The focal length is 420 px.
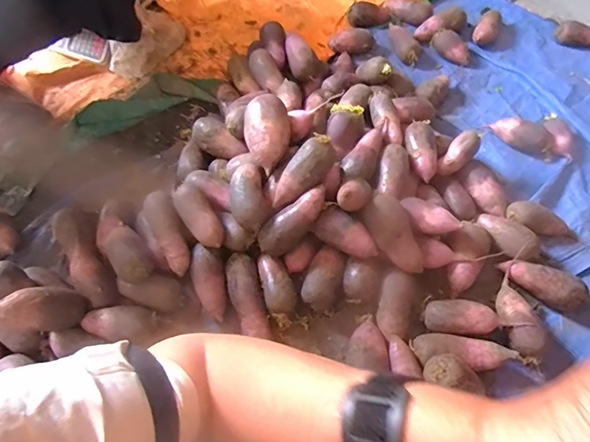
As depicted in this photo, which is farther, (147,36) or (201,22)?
(201,22)

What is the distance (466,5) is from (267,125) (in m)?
0.906

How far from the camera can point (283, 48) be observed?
3.677 feet

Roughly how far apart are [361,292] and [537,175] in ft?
1.793

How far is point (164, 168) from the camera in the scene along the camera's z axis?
1.052 metres

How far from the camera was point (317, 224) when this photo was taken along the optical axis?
838 mm

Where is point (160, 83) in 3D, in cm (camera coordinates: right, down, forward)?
(-36.3, -37.2, 113.4)

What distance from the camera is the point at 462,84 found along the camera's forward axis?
3.880ft

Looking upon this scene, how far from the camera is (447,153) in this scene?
0.955 meters

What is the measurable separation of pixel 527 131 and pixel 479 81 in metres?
0.246

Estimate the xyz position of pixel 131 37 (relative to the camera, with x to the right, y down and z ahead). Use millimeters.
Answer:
(-426, -478, 1094)

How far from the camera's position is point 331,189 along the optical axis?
2.863 feet

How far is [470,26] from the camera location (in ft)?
4.186

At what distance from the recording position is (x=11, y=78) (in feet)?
3.736

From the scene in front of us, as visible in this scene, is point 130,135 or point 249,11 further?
point 249,11

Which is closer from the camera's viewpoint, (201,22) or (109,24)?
(109,24)

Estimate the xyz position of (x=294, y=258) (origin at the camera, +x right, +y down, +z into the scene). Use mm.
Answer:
(-1, 78, 879)

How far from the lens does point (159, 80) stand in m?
1.147

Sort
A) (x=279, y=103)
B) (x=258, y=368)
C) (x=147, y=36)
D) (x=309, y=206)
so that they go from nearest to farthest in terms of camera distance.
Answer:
(x=258, y=368)
(x=309, y=206)
(x=279, y=103)
(x=147, y=36)

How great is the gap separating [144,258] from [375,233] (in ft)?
1.466

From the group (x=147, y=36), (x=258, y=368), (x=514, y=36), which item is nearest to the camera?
(x=258, y=368)

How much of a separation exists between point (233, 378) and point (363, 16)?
4.230 ft

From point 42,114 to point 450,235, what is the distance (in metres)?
1.078
